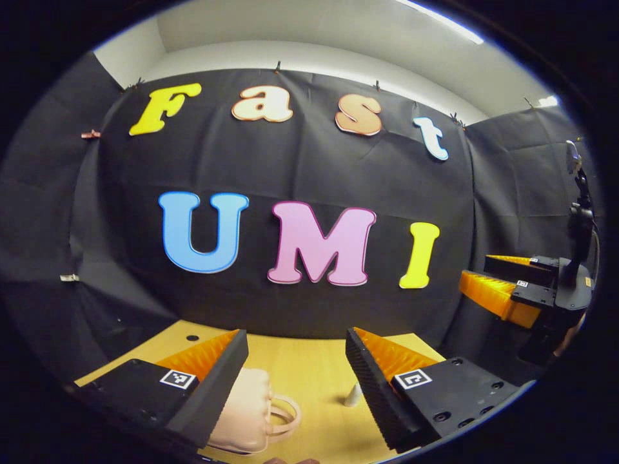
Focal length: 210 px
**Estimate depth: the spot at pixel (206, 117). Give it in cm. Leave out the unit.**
59.7

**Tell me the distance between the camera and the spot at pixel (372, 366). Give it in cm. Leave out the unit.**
7.6

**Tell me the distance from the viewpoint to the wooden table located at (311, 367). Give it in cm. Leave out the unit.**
51.6

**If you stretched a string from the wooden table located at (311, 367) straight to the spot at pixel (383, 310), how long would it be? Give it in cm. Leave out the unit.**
38.0

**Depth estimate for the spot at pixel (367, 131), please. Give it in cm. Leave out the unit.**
70.9

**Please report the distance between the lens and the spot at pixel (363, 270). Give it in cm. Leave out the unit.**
71.1

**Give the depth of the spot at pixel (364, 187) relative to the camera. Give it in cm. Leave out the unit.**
69.8

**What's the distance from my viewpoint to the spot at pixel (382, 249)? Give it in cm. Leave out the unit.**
71.4

